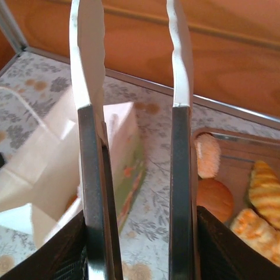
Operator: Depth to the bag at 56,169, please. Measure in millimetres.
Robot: 352
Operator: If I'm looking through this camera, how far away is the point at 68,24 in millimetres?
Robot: 659
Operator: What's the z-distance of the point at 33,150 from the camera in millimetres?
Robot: 306
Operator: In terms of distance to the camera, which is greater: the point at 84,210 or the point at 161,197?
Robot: point at 161,197
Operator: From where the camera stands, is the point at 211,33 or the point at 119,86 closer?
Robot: point at 211,33
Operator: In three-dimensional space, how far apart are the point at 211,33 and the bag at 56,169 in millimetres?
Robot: 432
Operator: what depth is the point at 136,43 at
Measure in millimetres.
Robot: 608
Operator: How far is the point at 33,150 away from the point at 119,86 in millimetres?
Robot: 418
